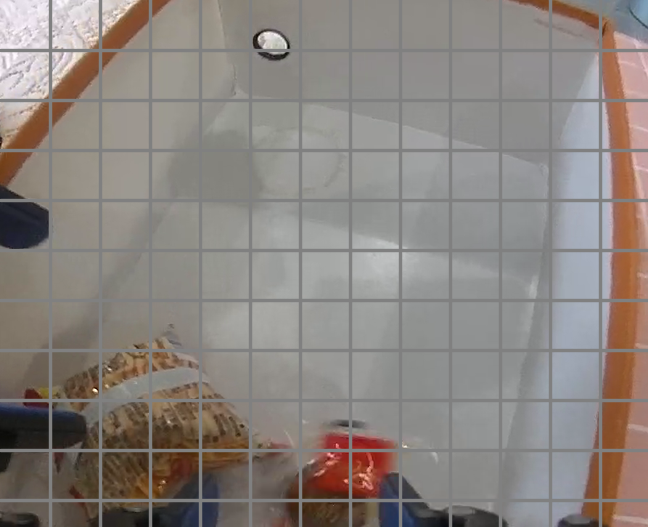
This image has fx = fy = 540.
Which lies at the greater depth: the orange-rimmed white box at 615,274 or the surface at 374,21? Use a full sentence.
Of the orange-rimmed white box at 615,274 and the surface at 374,21, the one sitting further away is the surface at 374,21.
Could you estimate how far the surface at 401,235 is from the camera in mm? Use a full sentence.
In camera coordinates, the surface at 401,235 has a depth of 312mm.
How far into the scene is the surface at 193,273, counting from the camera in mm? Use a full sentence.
Measured from the camera, the surface at 193,273 is 303mm away.
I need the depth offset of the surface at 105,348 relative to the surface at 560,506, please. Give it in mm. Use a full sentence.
The difference in camera distance, the surface at 105,348 minus the surface at 560,506, is 121mm.
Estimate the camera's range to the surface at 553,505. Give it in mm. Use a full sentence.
Measured from the camera, the surface at 553,505 is 163mm away.
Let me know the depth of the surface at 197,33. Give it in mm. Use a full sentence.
The surface at 197,33 has a depth from the camera of 302mm.
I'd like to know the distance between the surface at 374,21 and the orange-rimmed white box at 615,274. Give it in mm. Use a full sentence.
Going straight from the surface at 374,21 to the orange-rimmed white box at 615,274 covers 196mm.
